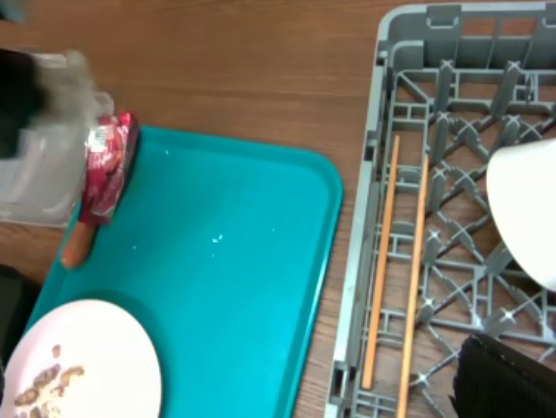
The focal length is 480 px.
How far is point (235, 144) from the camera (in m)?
0.543
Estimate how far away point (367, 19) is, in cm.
57.6
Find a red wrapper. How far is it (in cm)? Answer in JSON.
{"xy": [109, 154], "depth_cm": 57.0}
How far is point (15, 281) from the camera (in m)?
0.568
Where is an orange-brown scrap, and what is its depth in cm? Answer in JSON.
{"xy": [74, 244], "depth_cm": 54.1}
